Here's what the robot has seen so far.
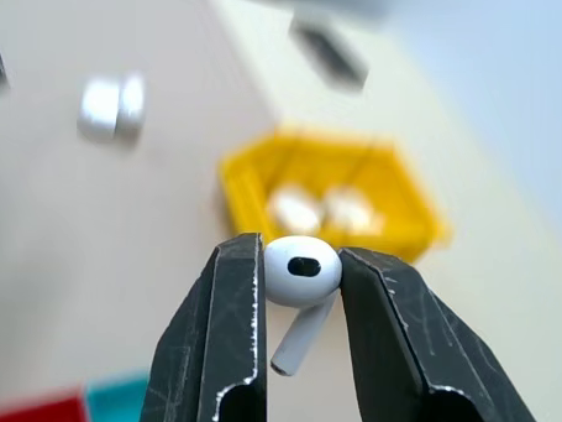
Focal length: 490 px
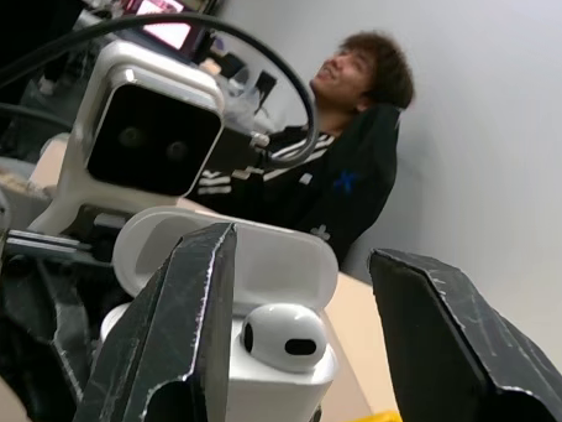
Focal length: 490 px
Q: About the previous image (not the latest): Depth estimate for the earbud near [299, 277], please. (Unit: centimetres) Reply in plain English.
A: Roughly 9.4 centimetres.
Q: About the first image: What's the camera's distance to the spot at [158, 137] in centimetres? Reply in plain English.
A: The camera is 42.9 centimetres from the spot at [158, 137].
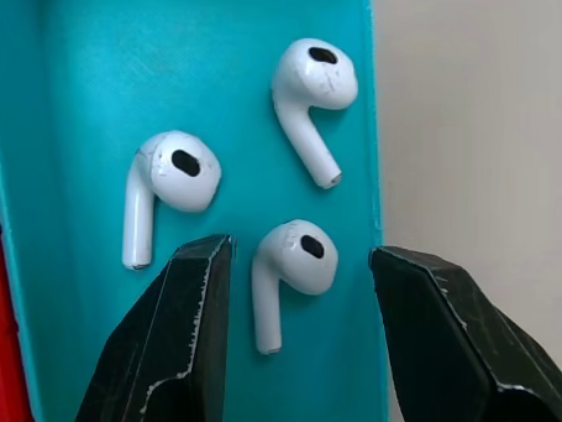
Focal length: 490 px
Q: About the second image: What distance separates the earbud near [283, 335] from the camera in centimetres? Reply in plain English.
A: 10.6 centimetres from the camera.
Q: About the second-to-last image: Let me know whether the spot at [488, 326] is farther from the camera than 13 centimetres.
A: no
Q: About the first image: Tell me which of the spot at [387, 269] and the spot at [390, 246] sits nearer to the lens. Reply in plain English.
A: Closer: the spot at [387, 269]
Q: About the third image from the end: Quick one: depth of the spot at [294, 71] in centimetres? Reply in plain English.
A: Its depth is about 64.1 centimetres.
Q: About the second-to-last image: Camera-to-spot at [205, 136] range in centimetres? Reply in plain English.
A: Maybe 18.0 centimetres.
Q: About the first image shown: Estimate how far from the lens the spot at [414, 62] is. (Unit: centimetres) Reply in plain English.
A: Roughly 85.0 centimetres from the viewpoint.
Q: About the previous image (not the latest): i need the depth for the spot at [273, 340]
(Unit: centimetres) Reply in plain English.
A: The depth is 10.7 centimetres.
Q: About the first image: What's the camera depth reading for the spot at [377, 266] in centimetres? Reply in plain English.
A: Maybe 8.2 centimetres.
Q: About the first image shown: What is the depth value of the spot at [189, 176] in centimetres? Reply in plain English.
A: 41.5 centimetres, roughly.
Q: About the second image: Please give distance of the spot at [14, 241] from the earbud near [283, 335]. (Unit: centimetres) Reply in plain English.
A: Close to 8.7 centimetres.
